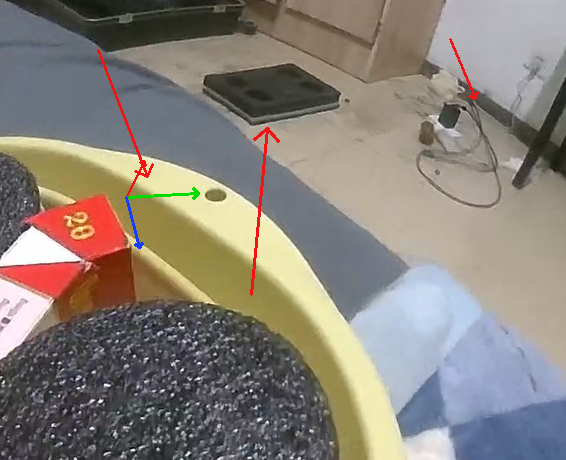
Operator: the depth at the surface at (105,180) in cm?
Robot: 17.1 cm
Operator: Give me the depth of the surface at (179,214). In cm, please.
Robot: 16.0 cm
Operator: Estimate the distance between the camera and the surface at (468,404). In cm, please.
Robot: 16.4 cm
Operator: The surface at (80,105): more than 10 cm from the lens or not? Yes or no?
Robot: yes
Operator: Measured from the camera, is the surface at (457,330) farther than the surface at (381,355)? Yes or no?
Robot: yes
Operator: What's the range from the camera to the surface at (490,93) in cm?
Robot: 172.0 cm
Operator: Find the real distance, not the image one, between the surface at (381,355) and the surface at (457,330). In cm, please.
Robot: 4.4 cm
